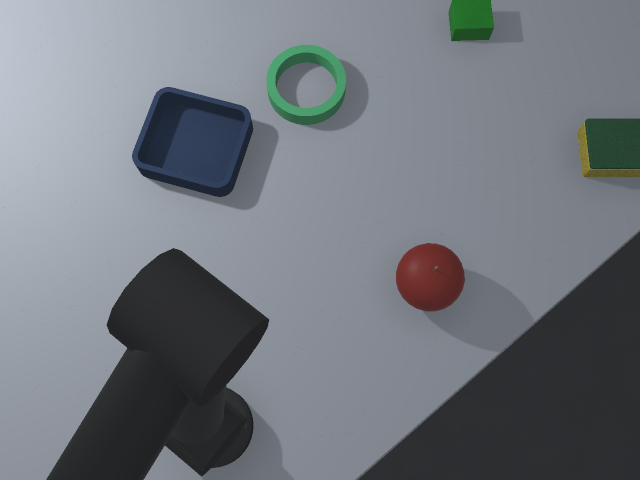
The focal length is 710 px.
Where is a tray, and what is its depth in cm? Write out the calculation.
Pixel: (193, 141)
Edge pixels: (142, 127), (244, 155)
Size in pixels = sqrt((244 - 142)^2 + (155 - 127)^2) = 106 px
Actual size: about 12.5 cm
Depth = focal length * actual size / size in pixels = 710 * 12.5 / 106 = 83.7 cm
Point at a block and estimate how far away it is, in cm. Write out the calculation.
Pixel: (470, 20)
Edge pixels: (449, 20), (492, 20)
Size in pixels = 492 - 449 = 43 px
Actual size: about 5.3 cm
Depth = focal length * actual size / size in pixels = 710 * 5.3 / 43 = 87.5 cm
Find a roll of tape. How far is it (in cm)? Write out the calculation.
Pixel: (306, 57)
Edge pixels: (266, 85), (345, 85)
Size in pixels = 345 - 266 = 79 px
Actual size: about 9.7 cm
Depth = focal length * actual size / size in pixels = 710 * 9.7 / 79 = 87.2 cm
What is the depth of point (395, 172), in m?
0.860
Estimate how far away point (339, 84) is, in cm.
86.7
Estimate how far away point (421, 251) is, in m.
0.767
